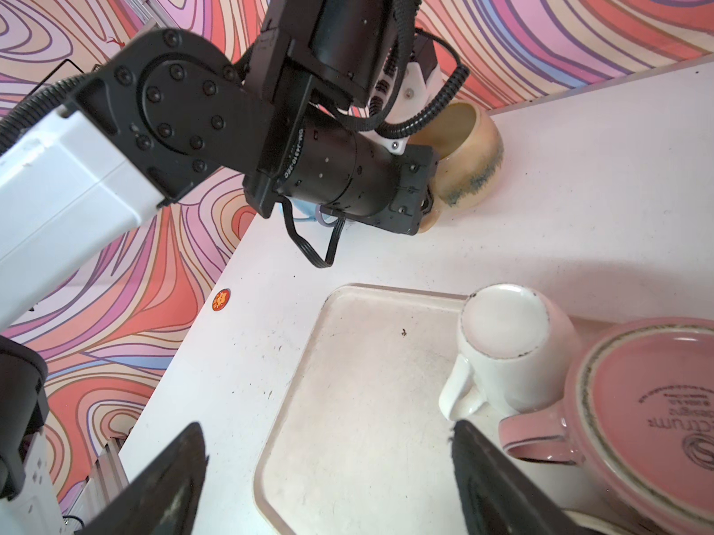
the depth at the tray at (352,417)?
0.335m.
Of the white mug at (505,333) and the pink mug at (673,417), which sits deeper in the scene?
The white mug.
At what distance from the camera does the spot at (329,274) appear?
0.476m.
Compute the norm of the vector from the pink mug at (673,417) to the white mug at (505,333).
0.074m.
